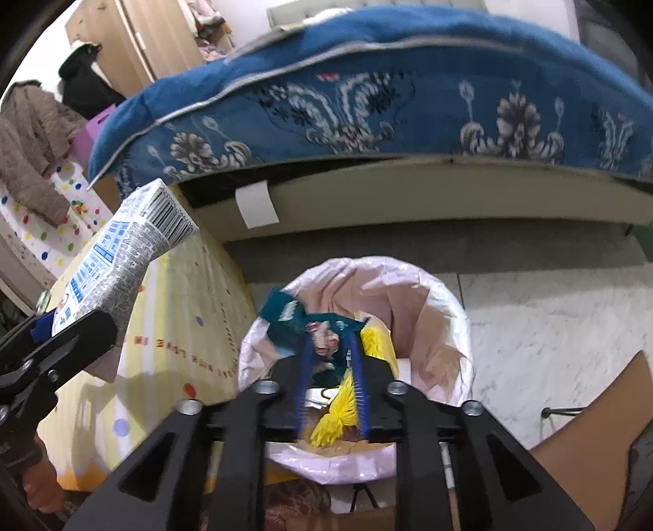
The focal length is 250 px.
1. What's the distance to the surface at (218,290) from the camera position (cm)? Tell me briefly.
The camera is 42.9 centimetres from the surface at (218,290).
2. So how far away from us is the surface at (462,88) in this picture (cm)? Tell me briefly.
It's 25.3 centimetres away.
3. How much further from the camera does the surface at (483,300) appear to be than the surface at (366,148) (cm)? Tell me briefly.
By about 14.7 centimetres.
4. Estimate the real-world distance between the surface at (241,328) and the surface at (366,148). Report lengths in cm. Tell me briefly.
That's roughly 38.4 centimetres.
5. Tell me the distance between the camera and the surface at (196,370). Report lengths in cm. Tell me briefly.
Looks like 22.1 centimetres.
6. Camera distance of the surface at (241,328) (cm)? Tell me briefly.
Approximately 43.8 centimetres.
